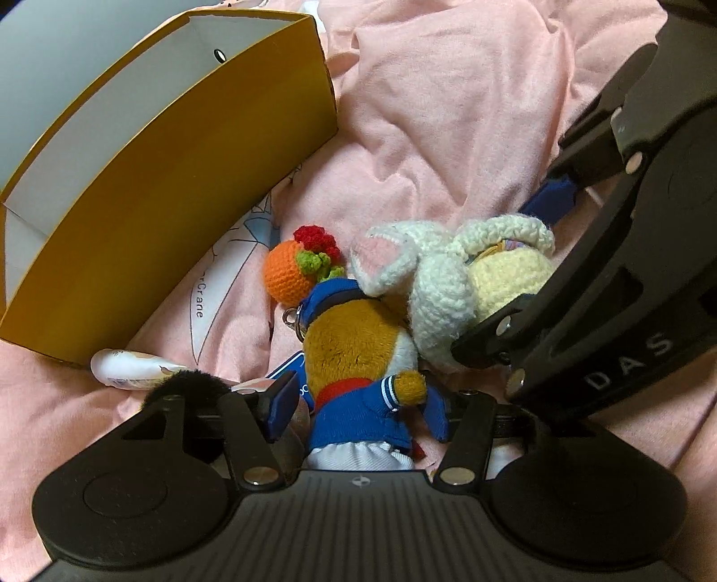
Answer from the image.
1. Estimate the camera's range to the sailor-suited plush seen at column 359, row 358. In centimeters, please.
13.6
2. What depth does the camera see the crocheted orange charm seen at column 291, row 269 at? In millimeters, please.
199
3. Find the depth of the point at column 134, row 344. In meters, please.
0.224
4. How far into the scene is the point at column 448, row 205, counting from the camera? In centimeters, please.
20.7
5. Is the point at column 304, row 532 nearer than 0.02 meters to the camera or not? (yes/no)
no
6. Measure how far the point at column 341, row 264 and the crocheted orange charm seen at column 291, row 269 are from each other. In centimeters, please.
3.2
